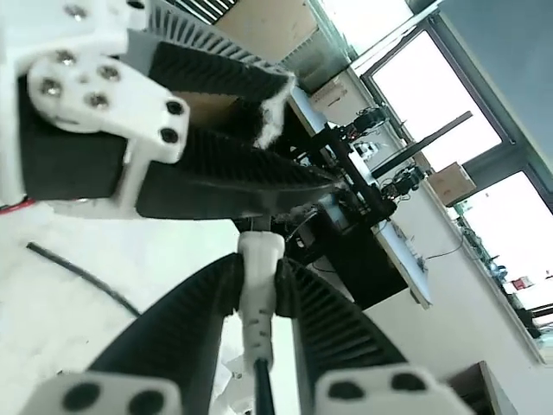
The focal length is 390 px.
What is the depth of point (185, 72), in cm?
14.0
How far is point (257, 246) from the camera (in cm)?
12.6
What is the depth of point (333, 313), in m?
0.101
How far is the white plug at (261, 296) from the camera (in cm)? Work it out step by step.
Real size ≈ 3.9 cm
Opposite edges: (261, 232), (261, 360)
Apparent size = 360 − 232 = 128 px
Depth = focal length × real size / apparent size = 390 × 3.9 / 128 = 11.9 cm
